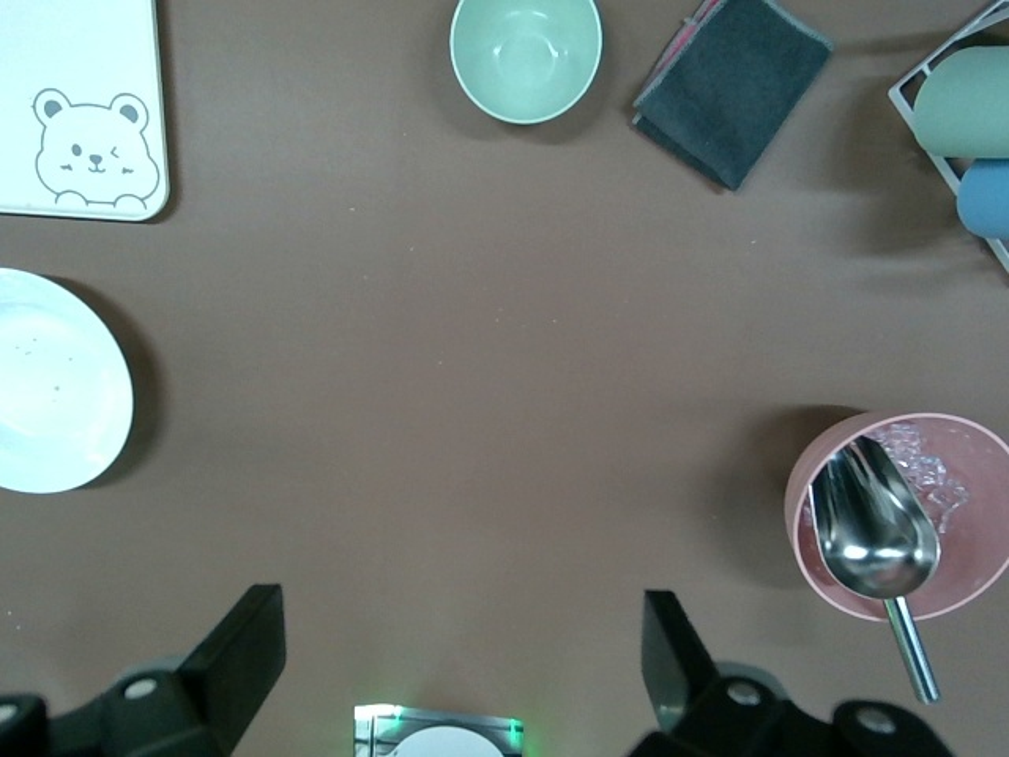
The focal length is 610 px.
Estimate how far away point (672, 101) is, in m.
0.516
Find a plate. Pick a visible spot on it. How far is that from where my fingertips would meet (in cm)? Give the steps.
Where the fingertips would meet: at (468, 603), depth: about 16.4 cm
Plate: at (65, 374), depth: about 61.1 cm
Ahead = object depth - fingertip depth = 61.1 - 16.4 = 44.7 cm
Right of the fingertips: about -43.8 cm
Down from the fingertips: about -6.6 cm
Total distance = sqrt(ahead^2 + right^2 + down^2) = sqrt(44.7^2 + (-43.8)^2 + (-6.6)^2) = 62.9 cm
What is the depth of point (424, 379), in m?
0.606
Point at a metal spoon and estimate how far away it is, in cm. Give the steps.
Position in the image: (877, 536)
Edge pixels: (860, 593), (937, 542)
Apparent size = sqrt((937 - 860)^2 + (593 - 542)^2) = 92 px
Actual size: about 8.0 cm
Distance from the camera = focal length * actual size / apparent size = 610 * 8.0 / 92 = 53.0 cm
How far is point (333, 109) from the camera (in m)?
0.548
